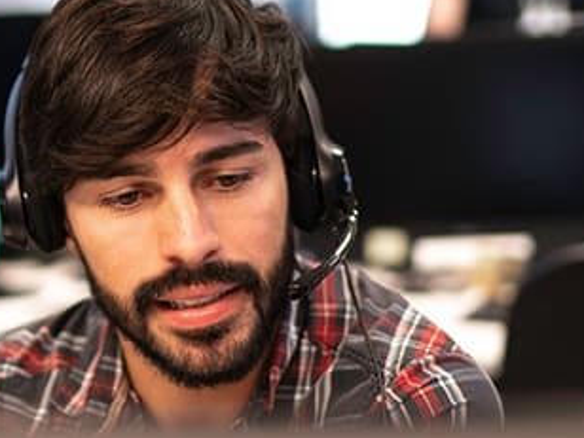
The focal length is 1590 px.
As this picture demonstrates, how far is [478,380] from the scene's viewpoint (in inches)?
48.6

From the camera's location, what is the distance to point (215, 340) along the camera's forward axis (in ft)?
3.98

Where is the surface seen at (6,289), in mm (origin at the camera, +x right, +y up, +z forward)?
(-594, -147, 3270)

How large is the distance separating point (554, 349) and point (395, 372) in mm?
1101

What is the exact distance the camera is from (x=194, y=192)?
1.21 m

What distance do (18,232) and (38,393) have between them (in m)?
0.14

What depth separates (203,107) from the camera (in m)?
1.21

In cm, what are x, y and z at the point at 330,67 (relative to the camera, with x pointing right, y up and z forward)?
(7, 29, 308)

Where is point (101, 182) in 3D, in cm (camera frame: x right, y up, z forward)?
(-15, 3, 123)

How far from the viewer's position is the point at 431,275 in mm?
3264

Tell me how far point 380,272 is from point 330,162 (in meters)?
2.01

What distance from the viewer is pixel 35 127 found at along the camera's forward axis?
1.26 metres

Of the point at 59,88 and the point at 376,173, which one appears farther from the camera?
the point at 376,173

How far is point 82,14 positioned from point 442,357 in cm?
39

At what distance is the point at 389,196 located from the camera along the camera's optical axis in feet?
10.3

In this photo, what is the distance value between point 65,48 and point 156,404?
0.31 meters

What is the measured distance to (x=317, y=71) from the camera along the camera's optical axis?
10.1ft

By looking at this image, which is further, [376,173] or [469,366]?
[376,173]

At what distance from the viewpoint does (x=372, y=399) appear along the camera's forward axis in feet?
4.11

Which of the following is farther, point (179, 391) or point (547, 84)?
point (547, 84)

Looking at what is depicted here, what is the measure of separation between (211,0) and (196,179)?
0.15m
